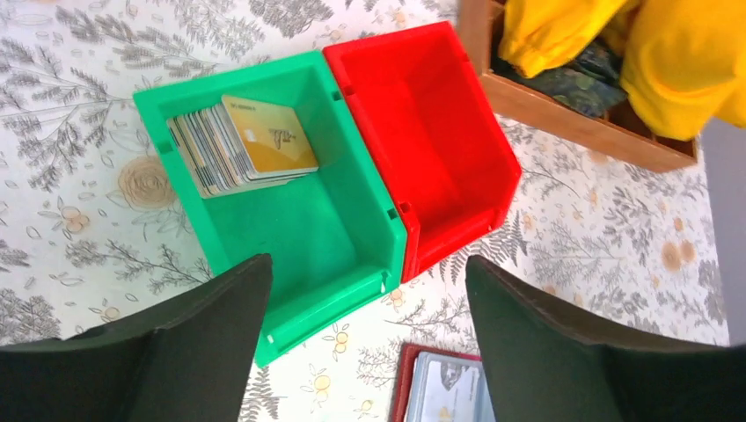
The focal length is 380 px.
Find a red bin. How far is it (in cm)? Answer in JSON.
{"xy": [434, 136], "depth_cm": 36.5}
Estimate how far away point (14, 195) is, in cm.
24.0
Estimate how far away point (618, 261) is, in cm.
46.0
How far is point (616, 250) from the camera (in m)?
0.461
